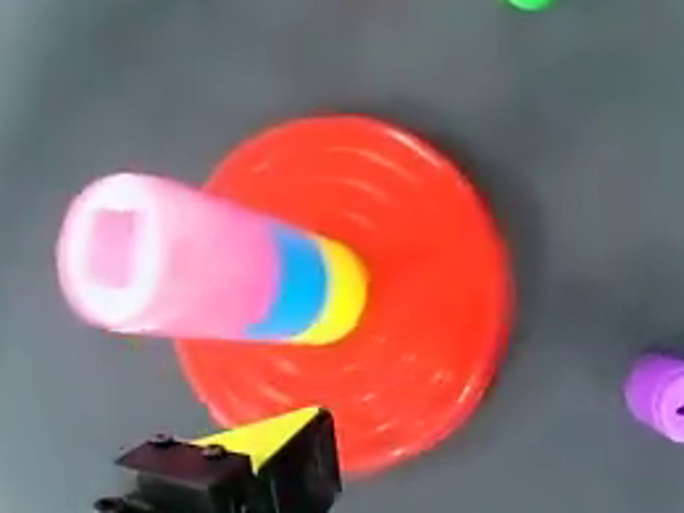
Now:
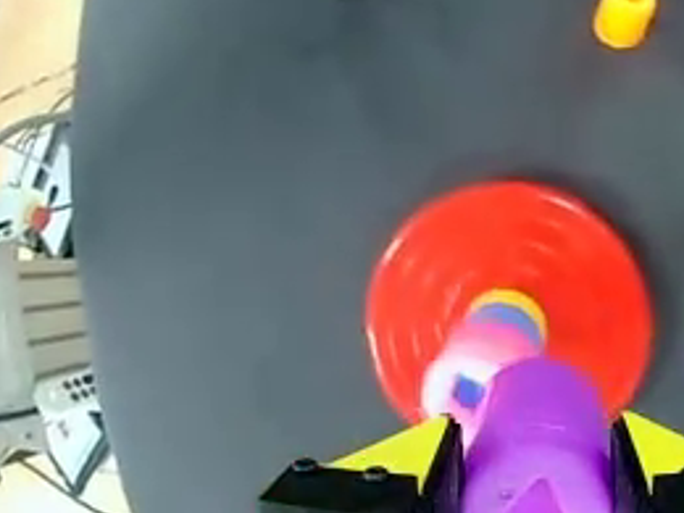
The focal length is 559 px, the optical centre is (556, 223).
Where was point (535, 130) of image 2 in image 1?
[316, 70]
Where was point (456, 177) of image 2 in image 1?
[249, 147]
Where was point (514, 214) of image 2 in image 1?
[301, 149]
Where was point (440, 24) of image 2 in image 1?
[213, 13]
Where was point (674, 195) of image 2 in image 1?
[483, 80]
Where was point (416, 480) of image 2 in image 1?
on the gripper
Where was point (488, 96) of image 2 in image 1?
[265, 57]
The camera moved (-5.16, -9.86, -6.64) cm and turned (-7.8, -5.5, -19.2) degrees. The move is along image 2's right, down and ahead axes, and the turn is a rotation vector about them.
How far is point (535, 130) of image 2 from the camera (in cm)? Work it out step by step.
Same point in image 1: (316, 70)
Lens distortion: too large to triangulate
Depth ≈ 33.9 cm
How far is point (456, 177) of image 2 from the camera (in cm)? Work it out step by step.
Same point in image 1: (249, 147)
Lens distortion: too large to triangulate
Depth ≈ 33.9 cm
